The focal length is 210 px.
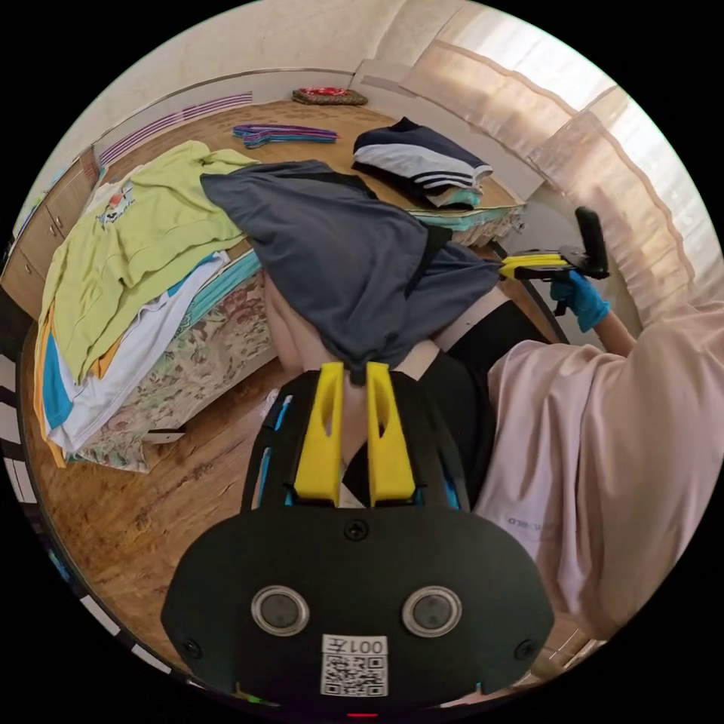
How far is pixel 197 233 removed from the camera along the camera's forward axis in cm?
24.2

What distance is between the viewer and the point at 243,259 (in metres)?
0.249

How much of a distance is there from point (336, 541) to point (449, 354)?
0.284 metres

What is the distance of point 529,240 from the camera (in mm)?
1107

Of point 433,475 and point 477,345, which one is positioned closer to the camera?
point 433,475

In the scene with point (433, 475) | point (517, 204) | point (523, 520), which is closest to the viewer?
point (433, 475)

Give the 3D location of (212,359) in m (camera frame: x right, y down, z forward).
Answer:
(-0.292, -0.014, 0.342)

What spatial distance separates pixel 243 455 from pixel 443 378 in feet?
2.466

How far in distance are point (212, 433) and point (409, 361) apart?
2.592 ft

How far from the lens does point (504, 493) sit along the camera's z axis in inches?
5.26

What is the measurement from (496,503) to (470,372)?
0.146 m

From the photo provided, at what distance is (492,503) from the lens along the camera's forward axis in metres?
0.136

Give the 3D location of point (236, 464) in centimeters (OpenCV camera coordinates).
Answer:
(-46.8, 35.6, 63.6)

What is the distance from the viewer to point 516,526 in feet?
0.373

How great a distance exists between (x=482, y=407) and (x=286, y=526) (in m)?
0.205

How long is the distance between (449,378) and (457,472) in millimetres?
158

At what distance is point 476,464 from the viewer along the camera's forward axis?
0.167 meters

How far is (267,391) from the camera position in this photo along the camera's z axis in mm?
738

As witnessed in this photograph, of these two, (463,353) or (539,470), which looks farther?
(463,353)

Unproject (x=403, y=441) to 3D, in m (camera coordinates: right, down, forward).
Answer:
(0.015, 0.029, 0.077)

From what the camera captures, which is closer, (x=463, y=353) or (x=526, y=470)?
(x=526, y=470)

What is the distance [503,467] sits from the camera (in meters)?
0.145

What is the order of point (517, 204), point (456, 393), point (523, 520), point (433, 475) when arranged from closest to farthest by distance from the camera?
point (433, 475)
point (523, 520)
point (456, 393)
point (517, 204)
